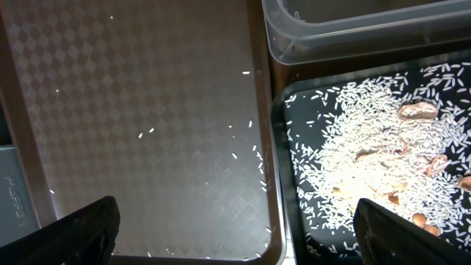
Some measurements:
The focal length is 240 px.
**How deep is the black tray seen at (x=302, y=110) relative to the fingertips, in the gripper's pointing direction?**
Around 13.0 cm to go.

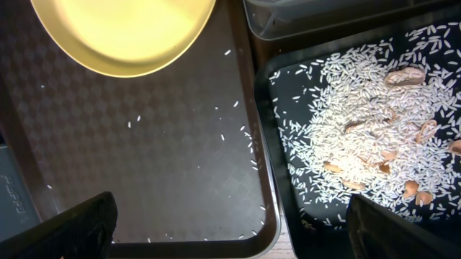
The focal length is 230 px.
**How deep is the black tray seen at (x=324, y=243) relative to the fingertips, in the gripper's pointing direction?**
Around 8.9 cm to go.

